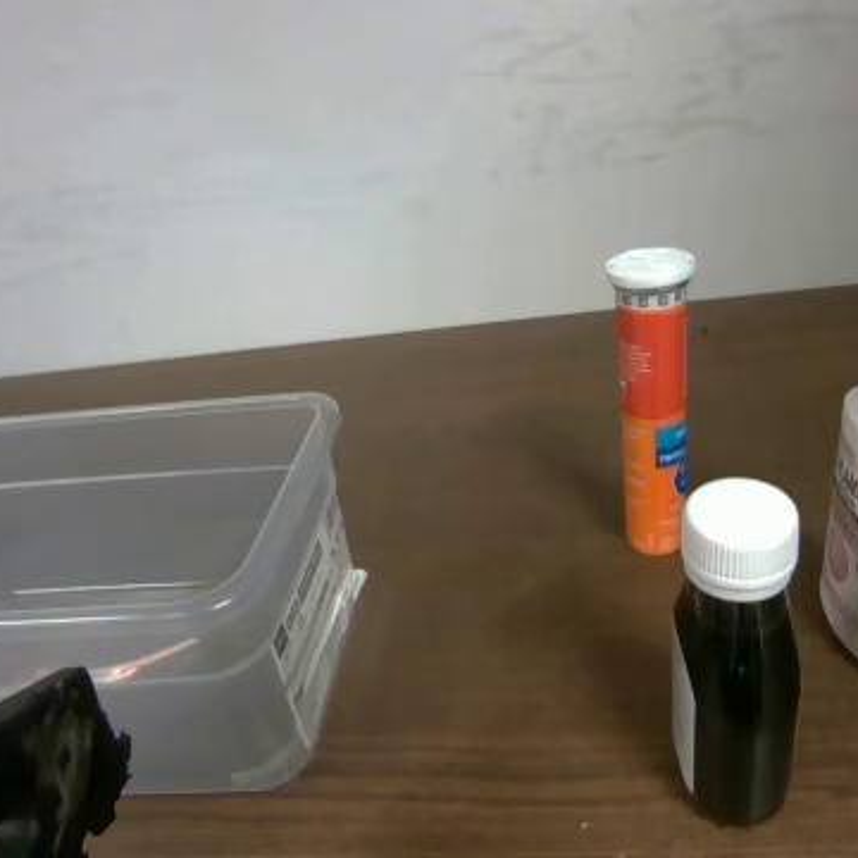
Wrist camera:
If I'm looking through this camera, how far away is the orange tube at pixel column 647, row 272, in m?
0.294 m
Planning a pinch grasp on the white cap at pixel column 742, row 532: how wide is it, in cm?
2.9 cm
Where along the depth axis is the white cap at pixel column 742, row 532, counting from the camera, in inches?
7.9 in
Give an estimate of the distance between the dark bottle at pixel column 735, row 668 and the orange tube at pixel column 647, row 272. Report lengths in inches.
5.9 in
